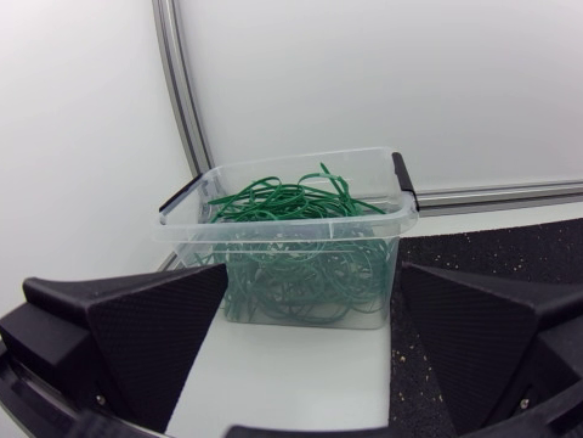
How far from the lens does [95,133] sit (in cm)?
32.6

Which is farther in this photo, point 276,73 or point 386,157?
point 276,73

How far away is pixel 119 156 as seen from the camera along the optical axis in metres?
0.377

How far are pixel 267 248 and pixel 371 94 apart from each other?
1.147 feet

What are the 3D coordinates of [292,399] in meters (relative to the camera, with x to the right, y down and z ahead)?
(-0.003, 0.195, 0.252)

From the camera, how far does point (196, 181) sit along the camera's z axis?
38.0 centimetres

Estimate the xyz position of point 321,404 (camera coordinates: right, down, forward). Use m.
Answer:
(0.027, 0.195, 0.241)

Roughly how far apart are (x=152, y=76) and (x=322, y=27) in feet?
1.081

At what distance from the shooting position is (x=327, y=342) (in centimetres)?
31.2

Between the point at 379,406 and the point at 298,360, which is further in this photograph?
the point at 298,360

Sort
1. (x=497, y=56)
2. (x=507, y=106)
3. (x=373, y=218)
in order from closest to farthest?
(x=373, y=218) < (x=497, y=56) < (x=507, y=106)

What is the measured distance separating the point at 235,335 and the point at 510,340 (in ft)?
1.176

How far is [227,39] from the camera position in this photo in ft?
1.449

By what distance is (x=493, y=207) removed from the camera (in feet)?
1.456

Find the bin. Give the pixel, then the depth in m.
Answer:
(299, 263), 0.263 m

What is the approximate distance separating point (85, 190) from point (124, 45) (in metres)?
0.258

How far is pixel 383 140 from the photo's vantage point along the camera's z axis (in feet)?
1.577

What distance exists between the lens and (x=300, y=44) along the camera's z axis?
42.1 cm
